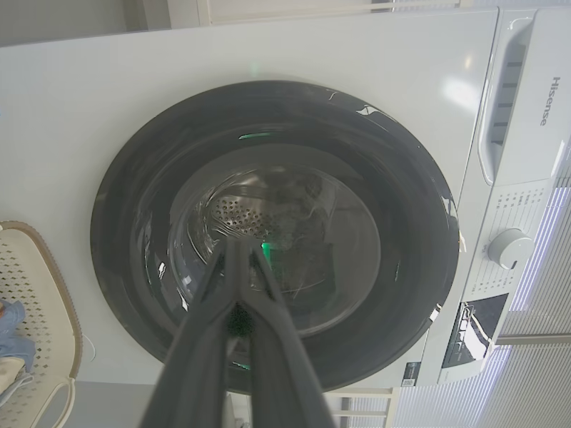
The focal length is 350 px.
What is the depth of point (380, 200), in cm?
45.6
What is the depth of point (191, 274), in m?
0.56
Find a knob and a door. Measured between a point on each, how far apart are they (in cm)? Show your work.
Knob: pixel (510, 248), depth ≈ 48.6 cm
Door: pixel (125, 219), depth ≈ 46.7 cm
Difference in the image plane ≈ 53.7 cm
Depth difference = 48.6 - 46.7 = 1.9 cm
Total distance = √(difference in the image plane² + depth difference²) = √(53.7² + 1.9²) = 53.7 cm
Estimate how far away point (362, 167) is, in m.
0.43
